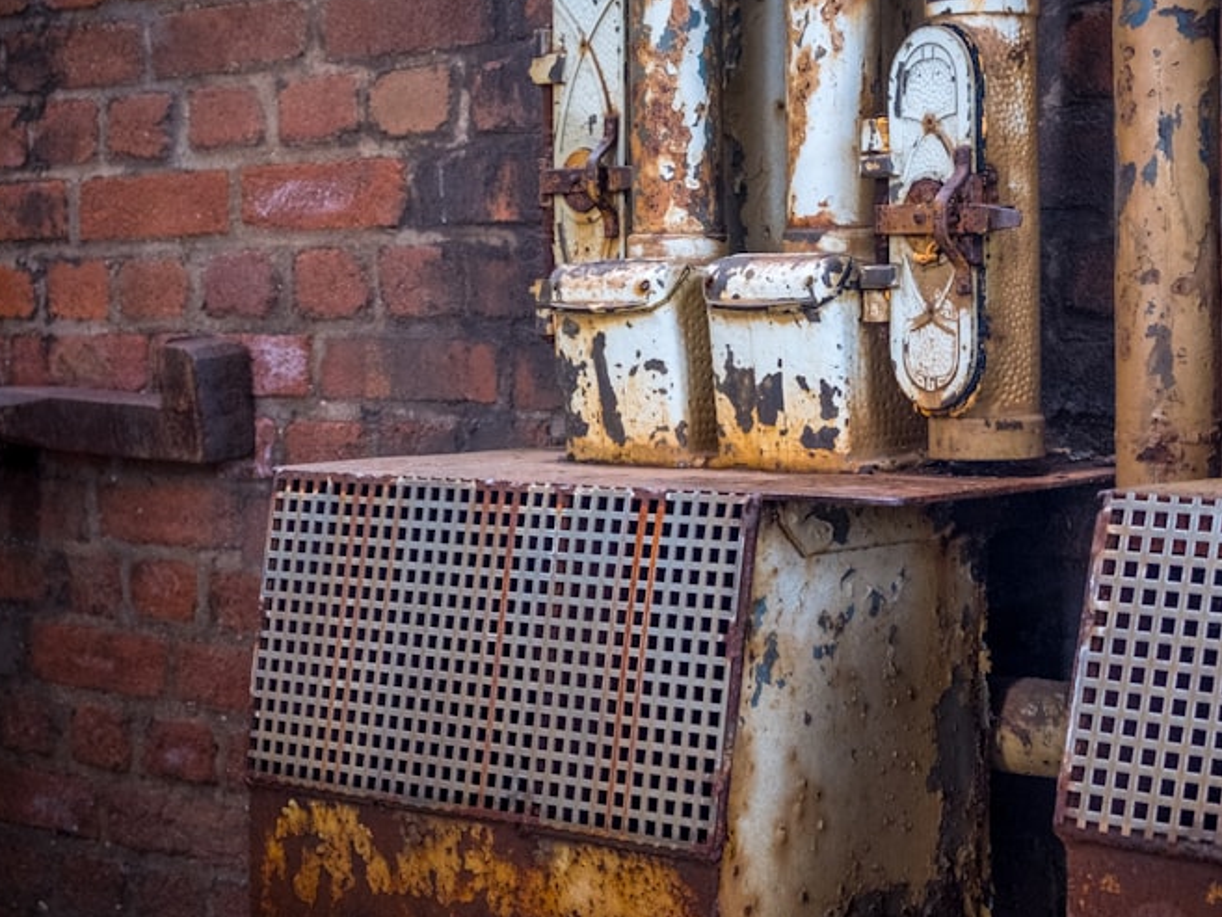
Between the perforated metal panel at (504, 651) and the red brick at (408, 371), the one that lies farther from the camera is the red brick.
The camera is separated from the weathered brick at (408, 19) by 3.50 m.
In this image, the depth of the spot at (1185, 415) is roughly 2.82 m.
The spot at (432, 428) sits 3.50 m from the camera.
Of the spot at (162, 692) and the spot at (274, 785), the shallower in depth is the spot at (274, 785).
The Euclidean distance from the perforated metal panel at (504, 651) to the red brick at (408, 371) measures 0.84 m.
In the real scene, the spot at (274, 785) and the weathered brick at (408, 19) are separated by 1.01 m, point to point.
